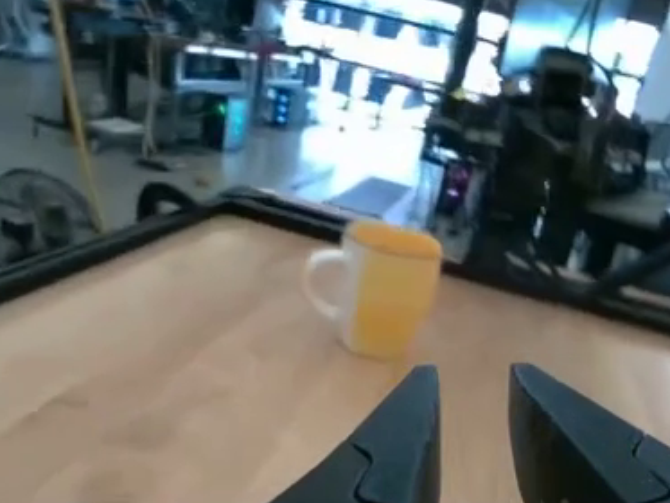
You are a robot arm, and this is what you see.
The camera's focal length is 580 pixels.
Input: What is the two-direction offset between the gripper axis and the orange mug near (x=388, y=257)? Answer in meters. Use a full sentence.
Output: The in-plane displacement from the gripper axis to the orange mug near (x=388, y=257) amounts to 0.034m to the left and 0.086m down.
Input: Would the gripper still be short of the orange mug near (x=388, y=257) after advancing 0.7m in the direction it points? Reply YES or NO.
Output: NO
